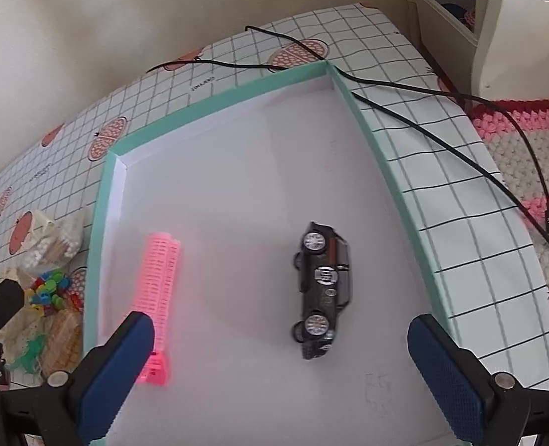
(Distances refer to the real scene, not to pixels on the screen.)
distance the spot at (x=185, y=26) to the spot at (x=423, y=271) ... 18.6 inches
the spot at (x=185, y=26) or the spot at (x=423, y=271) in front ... the spot at (x=423, y=271)
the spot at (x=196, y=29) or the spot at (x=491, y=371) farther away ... the spot at (x=196, y=29)
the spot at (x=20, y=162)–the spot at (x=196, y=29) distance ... 17.0 inches
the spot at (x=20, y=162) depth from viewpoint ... 17.8 inches
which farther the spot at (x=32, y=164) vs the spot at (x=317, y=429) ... the spot at (x=32, y=164)
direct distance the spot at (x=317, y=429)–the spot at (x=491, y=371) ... 4.1 inches
